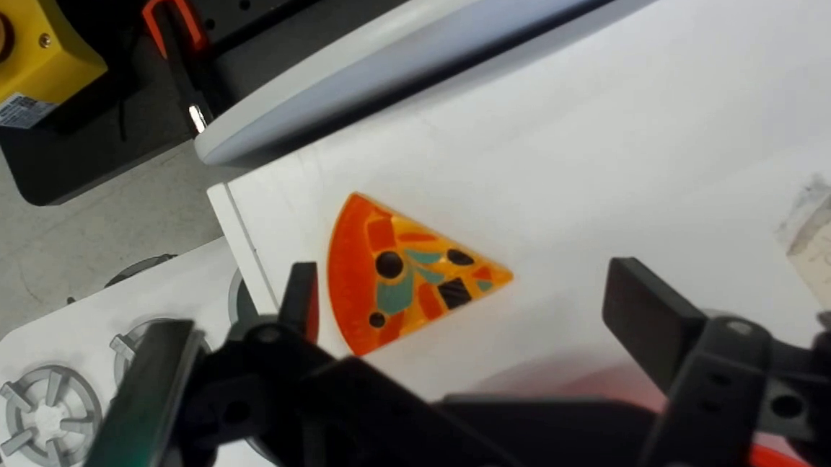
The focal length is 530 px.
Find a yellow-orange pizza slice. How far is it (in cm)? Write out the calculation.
Position in the image: (406, 274)
Opposite edges: (372, 349), (433, 231)
Apparent size = √((433 − 372)² + (349 − 231)²) = 133 px
Real size ≈ 5.5 cm
Distance = focal length × real size / apparent size = 530 × 5.5 / 133 = 21.9 cm
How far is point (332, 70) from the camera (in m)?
0.173
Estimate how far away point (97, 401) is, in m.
0.673
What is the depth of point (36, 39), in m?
0.296
